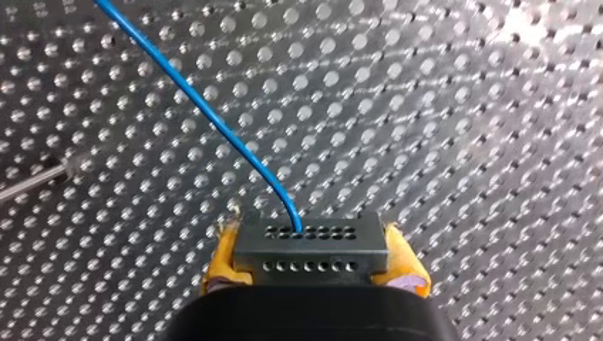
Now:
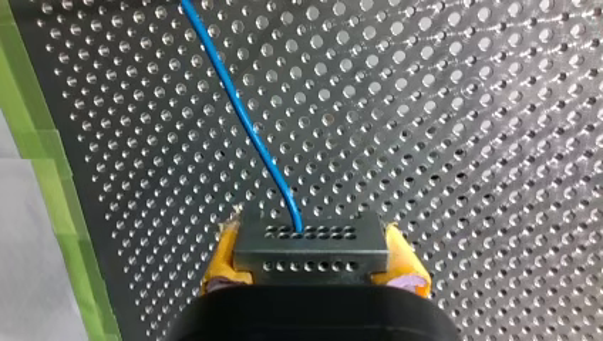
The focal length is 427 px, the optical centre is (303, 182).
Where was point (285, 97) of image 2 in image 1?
[53, 265]
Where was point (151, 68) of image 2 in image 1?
out of view
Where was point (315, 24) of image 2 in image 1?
[73, 201]
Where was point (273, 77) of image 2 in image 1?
[41, 245]
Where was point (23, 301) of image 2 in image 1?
out of view
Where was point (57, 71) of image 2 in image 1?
out of view
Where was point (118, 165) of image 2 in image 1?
out of view
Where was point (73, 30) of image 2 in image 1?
out of view
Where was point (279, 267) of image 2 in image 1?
moved
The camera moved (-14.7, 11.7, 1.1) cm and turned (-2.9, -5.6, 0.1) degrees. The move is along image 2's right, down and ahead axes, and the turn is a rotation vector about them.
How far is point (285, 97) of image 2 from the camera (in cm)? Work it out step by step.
Match in image 1: (53, 265)
Lens distortion: small
With the camera's turn undone = (53, 265) rotated by (2.9, 5.6, -0.1) degrees = (108, 240)
Shift in x = 108 - 285 = -177 px
Pixels from centre = 108 - 303 = -195 px
Depth = (focal length * move right - pixels from centre * move ahead) / shift = (427 * (-14.7) - (-195) * 1.1) / (-177) = (-6276.9 - (-214.5)) / (-177) = -6062.4 / (-177) = 34.3 cm
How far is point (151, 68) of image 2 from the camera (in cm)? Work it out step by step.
Match in image 1: out of view, so can't triangulate
Depth ~ 36.2 cm
